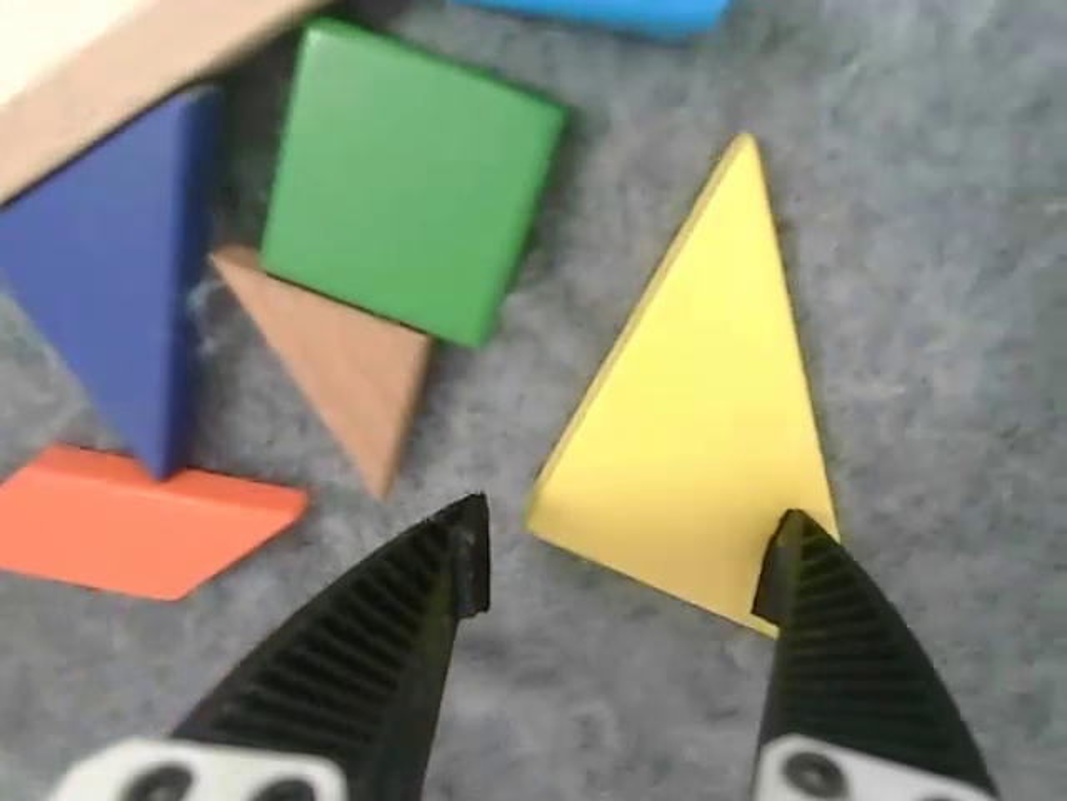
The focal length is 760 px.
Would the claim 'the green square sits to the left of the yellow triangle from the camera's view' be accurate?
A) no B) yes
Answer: B) yes
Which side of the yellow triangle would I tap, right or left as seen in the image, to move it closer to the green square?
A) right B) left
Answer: A) right
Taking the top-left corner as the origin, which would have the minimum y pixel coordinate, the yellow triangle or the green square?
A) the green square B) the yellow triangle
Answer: A) the green square
